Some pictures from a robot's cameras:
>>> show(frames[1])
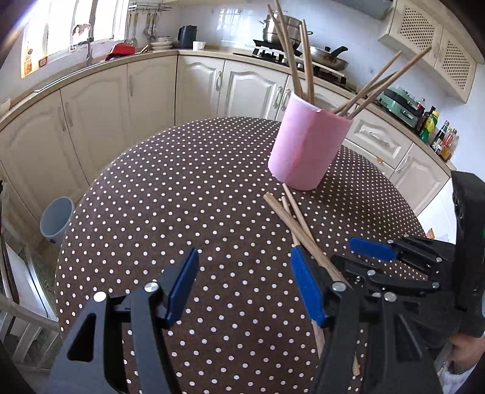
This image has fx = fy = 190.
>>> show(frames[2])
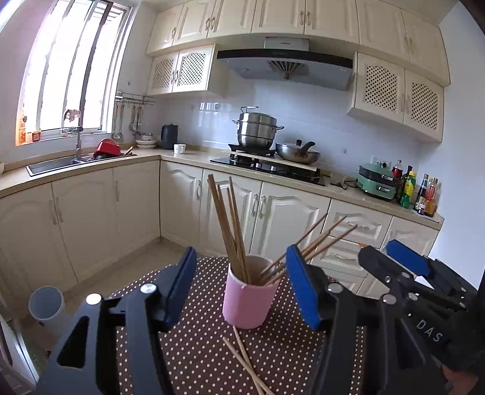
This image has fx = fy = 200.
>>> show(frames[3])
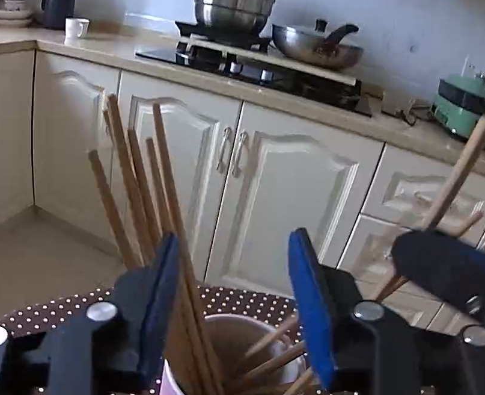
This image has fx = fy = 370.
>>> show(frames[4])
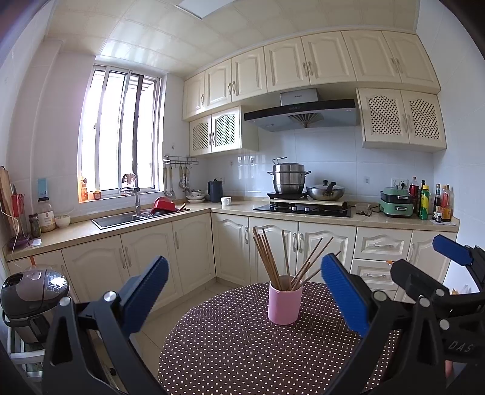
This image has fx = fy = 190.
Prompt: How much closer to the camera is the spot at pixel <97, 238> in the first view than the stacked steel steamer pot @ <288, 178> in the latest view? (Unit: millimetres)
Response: 1230 millimeters

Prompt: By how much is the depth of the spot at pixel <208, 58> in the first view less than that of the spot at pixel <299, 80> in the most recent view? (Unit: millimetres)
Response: 233 millimeters

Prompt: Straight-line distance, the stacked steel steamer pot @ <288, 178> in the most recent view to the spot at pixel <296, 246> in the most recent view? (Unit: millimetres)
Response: 500 millimeters

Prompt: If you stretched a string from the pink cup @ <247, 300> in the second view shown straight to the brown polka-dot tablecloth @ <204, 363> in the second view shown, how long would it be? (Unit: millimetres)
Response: 115 millimeters

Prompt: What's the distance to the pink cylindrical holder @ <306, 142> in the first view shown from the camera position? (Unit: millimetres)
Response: 183 millimeters

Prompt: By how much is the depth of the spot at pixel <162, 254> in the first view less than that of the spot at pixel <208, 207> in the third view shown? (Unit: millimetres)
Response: 955 millimeters

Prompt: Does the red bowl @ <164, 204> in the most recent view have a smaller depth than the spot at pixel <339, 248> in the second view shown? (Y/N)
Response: N

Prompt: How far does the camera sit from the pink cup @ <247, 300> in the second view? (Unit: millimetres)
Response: 247 millimeters

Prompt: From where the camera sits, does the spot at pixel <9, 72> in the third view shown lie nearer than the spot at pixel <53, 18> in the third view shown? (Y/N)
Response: Y

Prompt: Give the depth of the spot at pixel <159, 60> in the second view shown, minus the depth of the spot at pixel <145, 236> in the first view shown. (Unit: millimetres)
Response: 1244 millimeters

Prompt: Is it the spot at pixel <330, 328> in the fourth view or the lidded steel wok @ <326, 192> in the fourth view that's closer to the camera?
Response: The spot at pixel <330, 328> in the fourth view

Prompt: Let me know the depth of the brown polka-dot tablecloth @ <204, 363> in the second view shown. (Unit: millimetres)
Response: 195 millimeters

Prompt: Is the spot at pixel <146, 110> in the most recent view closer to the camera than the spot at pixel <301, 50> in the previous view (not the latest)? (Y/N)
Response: N

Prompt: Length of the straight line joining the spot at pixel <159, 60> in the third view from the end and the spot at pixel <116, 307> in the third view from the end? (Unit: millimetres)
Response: 2022 millimeters

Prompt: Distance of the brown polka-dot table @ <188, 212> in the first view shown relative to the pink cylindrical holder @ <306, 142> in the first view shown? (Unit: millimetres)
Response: 141 millimeters

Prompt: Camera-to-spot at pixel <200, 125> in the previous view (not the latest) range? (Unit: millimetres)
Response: 1008 millimeters

